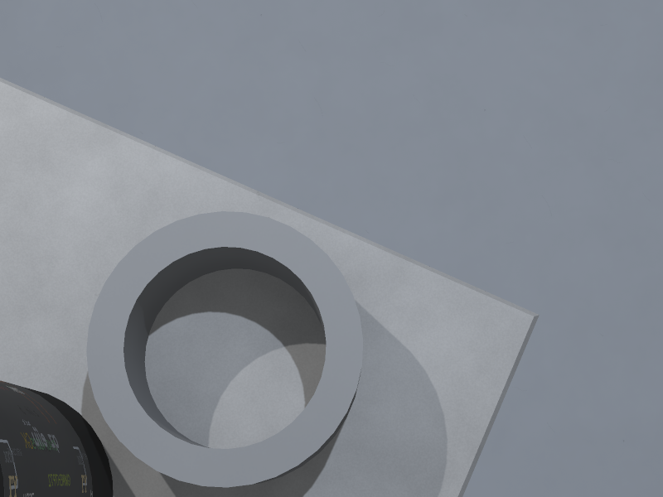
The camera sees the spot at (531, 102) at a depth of 115.6 cm.
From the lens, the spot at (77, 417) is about 46.6 cm away.
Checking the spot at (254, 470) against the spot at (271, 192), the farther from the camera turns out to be the spot at (271, 192).
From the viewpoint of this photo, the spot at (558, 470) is 108.7 cm away.
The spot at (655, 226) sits 113.1 cm from the camera.
